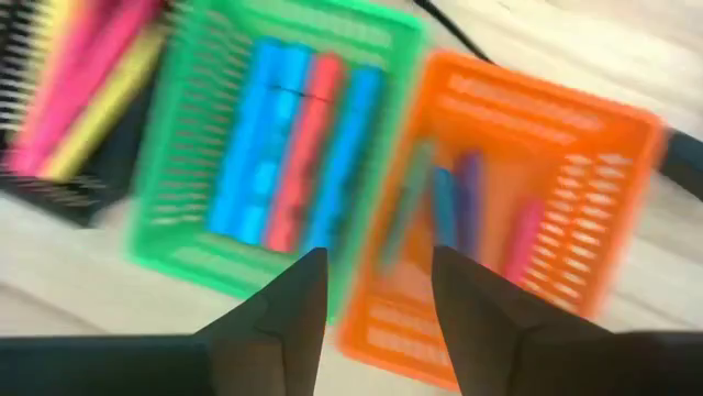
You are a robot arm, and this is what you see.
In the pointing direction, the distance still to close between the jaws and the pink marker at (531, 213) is 4 in.
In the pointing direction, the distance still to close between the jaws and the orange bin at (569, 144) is 4 in.
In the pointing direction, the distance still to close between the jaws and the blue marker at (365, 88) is 5 in.
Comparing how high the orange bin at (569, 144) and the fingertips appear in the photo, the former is higher.
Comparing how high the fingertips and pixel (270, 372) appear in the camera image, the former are higher.
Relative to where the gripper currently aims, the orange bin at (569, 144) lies 4 in to the right and 1 in up.
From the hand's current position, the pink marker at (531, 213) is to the right.
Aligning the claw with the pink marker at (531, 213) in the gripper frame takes 4 in to the right and 1 in down.
